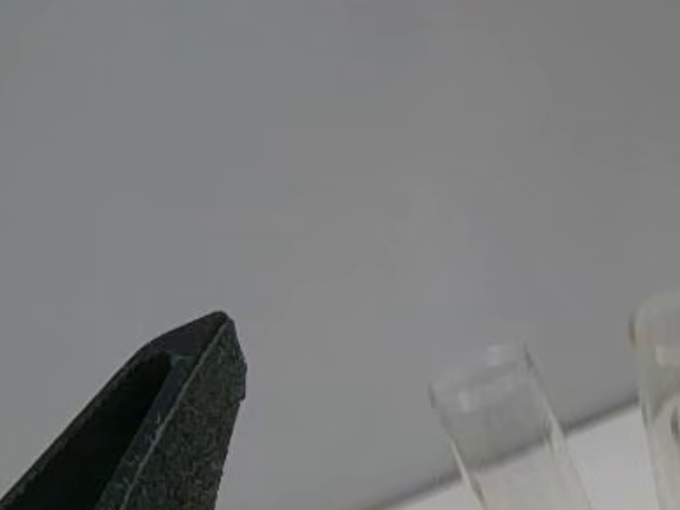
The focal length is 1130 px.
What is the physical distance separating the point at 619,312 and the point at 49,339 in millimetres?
182

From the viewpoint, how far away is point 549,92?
326mm

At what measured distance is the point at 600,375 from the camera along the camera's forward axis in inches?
15.18

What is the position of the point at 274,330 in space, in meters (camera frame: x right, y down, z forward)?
(-0.019, 0.025, 0.377)

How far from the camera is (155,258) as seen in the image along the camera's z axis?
0.363 metres

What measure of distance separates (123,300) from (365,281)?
0.243 ft

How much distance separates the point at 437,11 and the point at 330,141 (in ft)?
0.163

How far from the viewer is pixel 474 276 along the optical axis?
0.363 m

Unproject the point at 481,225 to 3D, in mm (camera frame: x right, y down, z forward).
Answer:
(44, -9, 352)

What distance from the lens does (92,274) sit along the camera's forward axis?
0.366 m

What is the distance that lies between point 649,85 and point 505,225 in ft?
0.204

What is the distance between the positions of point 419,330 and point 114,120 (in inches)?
4.41

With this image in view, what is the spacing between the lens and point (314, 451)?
0.408m

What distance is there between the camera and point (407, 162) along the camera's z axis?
1.116 ft

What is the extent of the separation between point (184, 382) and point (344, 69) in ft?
0.734

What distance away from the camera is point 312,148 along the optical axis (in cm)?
34.0

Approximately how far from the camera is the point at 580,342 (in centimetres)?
37.7

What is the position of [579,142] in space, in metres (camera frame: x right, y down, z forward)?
(0.071, -0.033, 0.334)
